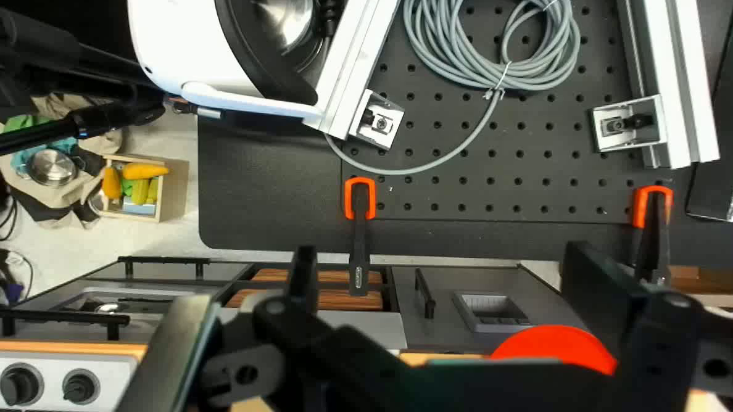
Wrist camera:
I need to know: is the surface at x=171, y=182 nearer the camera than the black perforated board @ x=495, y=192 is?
No.
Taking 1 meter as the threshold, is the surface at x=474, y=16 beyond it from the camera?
No.
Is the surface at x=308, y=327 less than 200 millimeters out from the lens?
Yes.
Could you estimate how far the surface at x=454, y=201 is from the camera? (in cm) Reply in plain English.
Along the camera's viewing axis, the surface at x=454, y=201 is 41.6 centimeters out.
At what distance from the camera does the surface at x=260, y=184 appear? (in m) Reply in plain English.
The camera is separated from the surface at x=260, y=184 by 0.432 meters.
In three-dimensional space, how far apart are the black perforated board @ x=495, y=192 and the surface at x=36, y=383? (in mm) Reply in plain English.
The segment joining the black perforated board @ x=495, y=192 and the surface at x=36, y=383 has a length of 624 millimeters.
